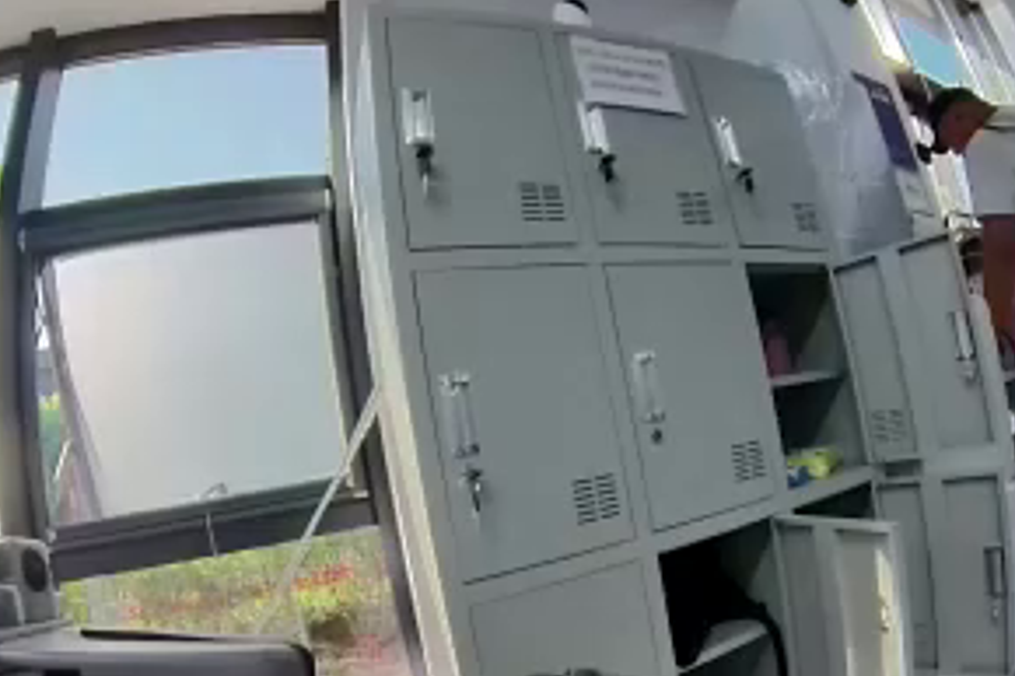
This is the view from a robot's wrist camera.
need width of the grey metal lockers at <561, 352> around 24.6 centimeters
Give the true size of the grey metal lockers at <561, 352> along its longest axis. around 41.6 centimeters
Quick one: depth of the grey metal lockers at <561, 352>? around 75.5 centimeters
